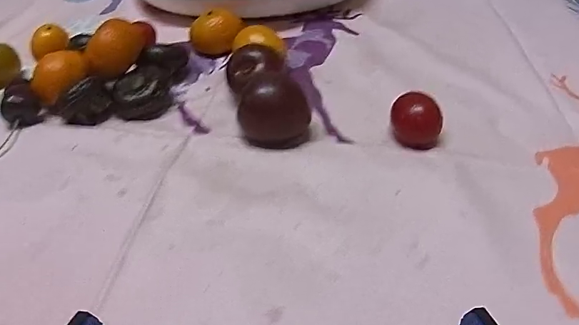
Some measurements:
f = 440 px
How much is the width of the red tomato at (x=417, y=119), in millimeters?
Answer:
29 mm.
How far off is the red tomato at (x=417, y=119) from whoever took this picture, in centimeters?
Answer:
23.0 cm.
